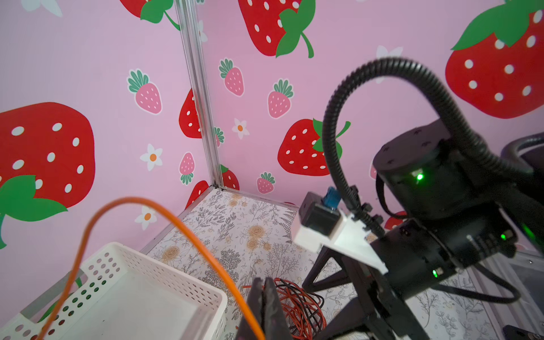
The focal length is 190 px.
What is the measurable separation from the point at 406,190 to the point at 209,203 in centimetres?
55.6

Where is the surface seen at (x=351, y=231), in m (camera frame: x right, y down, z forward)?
(0.080, 0.045, 0.173)

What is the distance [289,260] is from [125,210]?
404 millimetres

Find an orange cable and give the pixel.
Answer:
[186, 231]

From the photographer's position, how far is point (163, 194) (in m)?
0.542

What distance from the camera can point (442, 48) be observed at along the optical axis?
340 millimetres

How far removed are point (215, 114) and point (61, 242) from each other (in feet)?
1.496

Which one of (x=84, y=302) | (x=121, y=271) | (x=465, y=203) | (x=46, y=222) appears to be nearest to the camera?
(x=465, y=203)

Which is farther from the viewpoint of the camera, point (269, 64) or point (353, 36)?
point (269, 64)

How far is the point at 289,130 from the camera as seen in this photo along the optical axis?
21.09 inches

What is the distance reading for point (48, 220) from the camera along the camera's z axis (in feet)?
1.082

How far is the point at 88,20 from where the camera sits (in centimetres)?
33.0

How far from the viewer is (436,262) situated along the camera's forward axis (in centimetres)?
16.5

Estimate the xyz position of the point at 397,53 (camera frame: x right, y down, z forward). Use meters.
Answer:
(0.258, -0.226, 0.367)

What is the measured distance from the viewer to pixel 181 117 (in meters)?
0.551

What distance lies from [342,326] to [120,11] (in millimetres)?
588

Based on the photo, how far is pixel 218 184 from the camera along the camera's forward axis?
0.742 metres

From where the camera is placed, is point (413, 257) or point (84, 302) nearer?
point (413, 257)
